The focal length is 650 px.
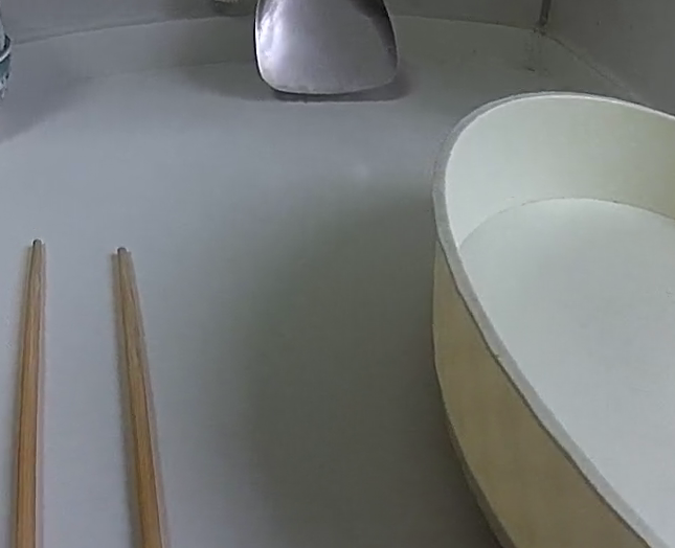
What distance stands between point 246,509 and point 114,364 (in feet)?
0.275

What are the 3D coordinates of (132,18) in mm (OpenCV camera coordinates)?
(-139, -201, 446)

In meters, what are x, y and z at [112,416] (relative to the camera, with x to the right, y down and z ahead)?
(-0.083, 0.052, 0.224)

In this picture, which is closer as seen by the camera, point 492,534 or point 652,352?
point 492,534

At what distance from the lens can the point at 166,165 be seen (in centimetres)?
36.0

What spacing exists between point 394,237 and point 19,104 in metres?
0.291

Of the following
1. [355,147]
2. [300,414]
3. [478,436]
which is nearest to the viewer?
[478,436]

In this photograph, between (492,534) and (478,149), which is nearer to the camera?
(492,534)

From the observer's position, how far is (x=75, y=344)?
24.9 cm

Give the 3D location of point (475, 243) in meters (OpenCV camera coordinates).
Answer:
(0.062, -0.016, 0.286)

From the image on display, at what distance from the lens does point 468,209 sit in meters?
0.279

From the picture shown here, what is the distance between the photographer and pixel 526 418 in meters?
0.149

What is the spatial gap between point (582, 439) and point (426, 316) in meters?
0.095

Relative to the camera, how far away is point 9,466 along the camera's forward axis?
201mm

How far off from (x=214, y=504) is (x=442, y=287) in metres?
0.103

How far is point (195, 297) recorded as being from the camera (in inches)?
10.90

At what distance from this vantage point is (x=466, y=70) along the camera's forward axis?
0.525 m

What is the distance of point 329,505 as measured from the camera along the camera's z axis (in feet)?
0.679

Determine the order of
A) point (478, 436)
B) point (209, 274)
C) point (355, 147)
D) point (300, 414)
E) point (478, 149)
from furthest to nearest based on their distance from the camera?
point (355, 147) → point (209, 274) → point (478, 149) → point (300, 414) → point (478, 436)

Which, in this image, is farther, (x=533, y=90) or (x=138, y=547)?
(x=533, y=90)

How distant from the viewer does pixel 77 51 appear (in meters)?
0.440

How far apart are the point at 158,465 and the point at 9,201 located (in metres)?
0.200

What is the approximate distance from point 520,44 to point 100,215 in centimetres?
40.6
